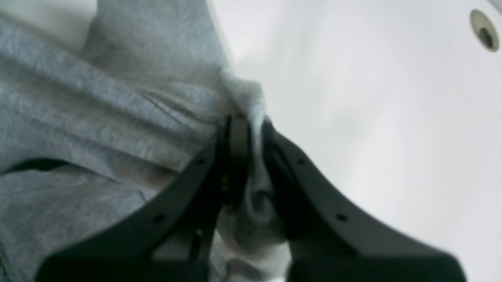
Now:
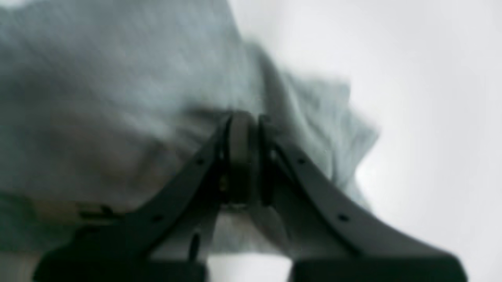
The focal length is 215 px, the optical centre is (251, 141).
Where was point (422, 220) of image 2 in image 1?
out of view
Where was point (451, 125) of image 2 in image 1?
out of view
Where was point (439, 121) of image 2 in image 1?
out of view
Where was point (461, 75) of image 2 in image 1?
out of view
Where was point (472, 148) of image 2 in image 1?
out of view
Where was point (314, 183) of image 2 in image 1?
on the gripper
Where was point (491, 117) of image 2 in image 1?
out of view
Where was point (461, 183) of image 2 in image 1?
out of view
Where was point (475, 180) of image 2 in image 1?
out of view
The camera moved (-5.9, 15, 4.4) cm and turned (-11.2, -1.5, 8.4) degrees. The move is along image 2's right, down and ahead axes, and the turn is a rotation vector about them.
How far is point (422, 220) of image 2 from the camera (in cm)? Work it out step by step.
Match in image 1: out of view, so can't triangulate
Estimated depth ≈ 18.7 cm
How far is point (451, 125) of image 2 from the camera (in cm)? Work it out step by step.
Match in image 1: out of view, so can't triangulate
Estimated depth ≈ 18.6 cm
